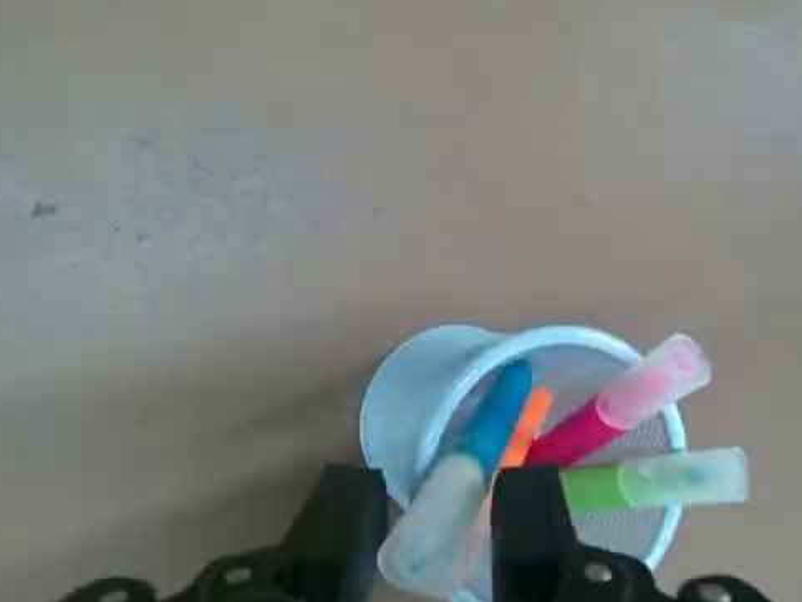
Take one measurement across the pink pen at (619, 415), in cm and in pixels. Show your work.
Actual span: about 1.5 cm
Edge pixels: (603, 390), (629, 430)
Apparent span = sqrt((629 - 603)^2 + (430 - 390)^2) = 48 px
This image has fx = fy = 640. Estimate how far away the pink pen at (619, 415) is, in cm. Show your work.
Distance = focal length * actual span / apparent span = 640 * 1.5 / 48 = 20.0 cm
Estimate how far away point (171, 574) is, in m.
0.232
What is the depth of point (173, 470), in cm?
23.3
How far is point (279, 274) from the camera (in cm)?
24.8
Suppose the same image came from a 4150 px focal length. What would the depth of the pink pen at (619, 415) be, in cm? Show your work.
Distance = focal length * actual span / apparent span = 4150 * 1.5 / 48 = 129.7 cm
